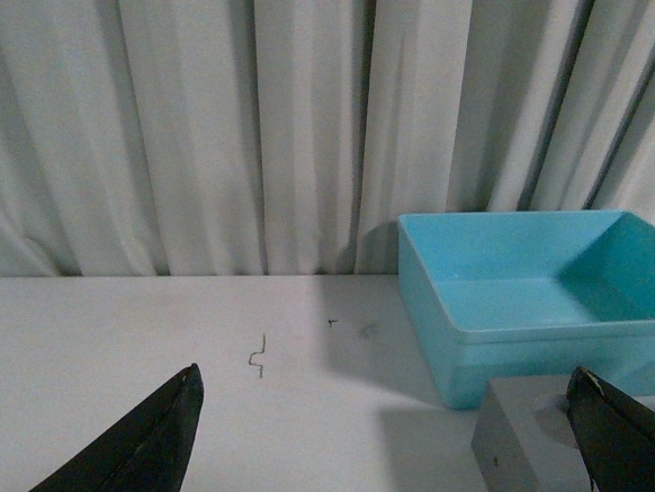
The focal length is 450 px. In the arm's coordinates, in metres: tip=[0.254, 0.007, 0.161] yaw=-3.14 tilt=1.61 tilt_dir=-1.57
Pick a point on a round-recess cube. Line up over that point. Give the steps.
Round-recess cube: pixel (532, 466)
Where the gripper would land: below the image
Gap right in the image ≈ 0.123 m
Gap up in the image ≈ 0.115 m
Image right, in the arm's axes = (cos(yaw), sin(yaw)) = (cos(-3.14), sin(-3.14)) = (-1.000, -0.002)
Image up, in the arm's axes = (-sin(yaw), cos(yaw)) = (0.002, -1.000)
Move = gap right * image right + gap up * image up = 0.123 * (-1.000, -0.002) + 0.115 * (0.002, -1.000) = (-0.123, -0.115) m
New position = tip + move = (0.254, 0.007) + (-0.123, -0.115) = (0.131, -0.108) m
Length of the move = sqrt((-0.123)^2 + (-0.115)^2) = 0.168 m
Already lined up (within 0.02 m)? 0.168 >= 0.02, so no
